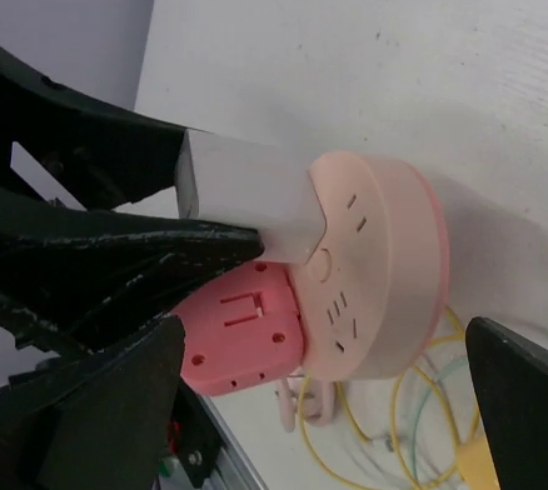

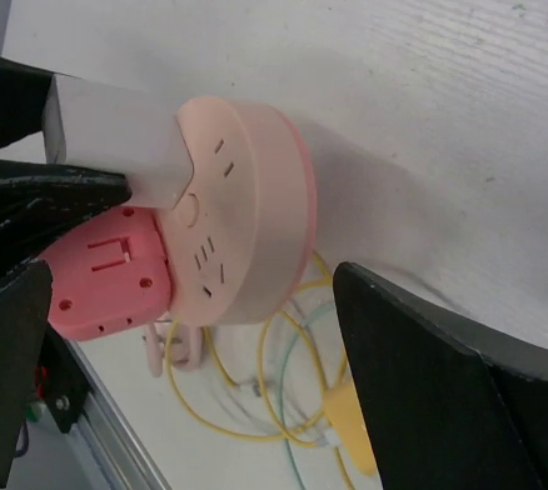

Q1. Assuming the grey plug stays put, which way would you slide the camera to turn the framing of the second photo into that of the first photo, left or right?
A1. left

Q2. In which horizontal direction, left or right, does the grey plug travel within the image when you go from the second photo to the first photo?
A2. right

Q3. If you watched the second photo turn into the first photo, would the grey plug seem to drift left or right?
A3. right

